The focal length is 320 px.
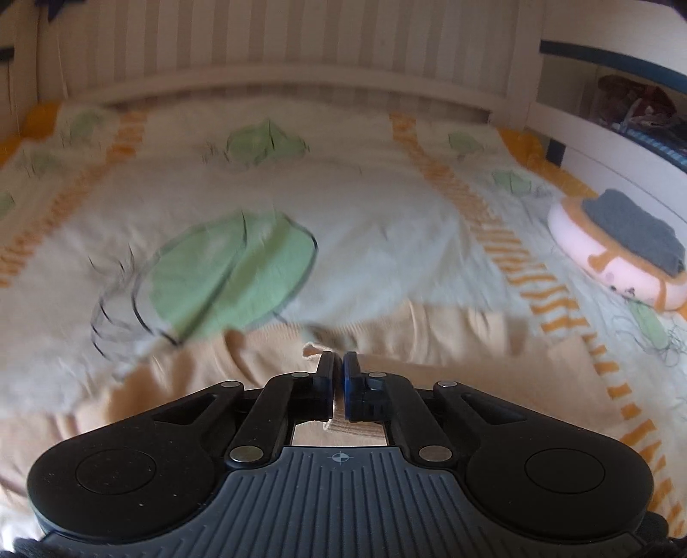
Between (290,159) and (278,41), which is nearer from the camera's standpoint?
(290,159)

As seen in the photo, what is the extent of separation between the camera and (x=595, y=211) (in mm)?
446

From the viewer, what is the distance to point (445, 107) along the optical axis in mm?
1015

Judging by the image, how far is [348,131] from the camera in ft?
2.802

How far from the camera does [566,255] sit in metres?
0.467

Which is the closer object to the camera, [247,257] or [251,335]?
[251,335]

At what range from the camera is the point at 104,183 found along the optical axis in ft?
1.784

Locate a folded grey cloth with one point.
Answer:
[631,227]

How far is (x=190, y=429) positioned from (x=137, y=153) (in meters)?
0.903

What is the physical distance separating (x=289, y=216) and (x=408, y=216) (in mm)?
191

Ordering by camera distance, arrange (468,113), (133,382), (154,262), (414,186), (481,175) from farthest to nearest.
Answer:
(468,113) > (481,175) > (414,186) > (154,262) > (133,382)

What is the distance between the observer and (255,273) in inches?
13.99

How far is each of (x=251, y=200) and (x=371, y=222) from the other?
21.1 centimetres

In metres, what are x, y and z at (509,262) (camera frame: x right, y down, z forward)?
(0.259, -0.038, 0.436)

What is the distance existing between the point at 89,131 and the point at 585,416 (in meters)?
1.231

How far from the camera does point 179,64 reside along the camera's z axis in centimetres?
76.2

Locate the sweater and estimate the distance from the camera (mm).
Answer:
(430,343), 280 mm

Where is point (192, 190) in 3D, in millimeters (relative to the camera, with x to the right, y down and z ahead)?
(-280, -182, 542)

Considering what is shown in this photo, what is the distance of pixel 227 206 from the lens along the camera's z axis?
0.499 meters
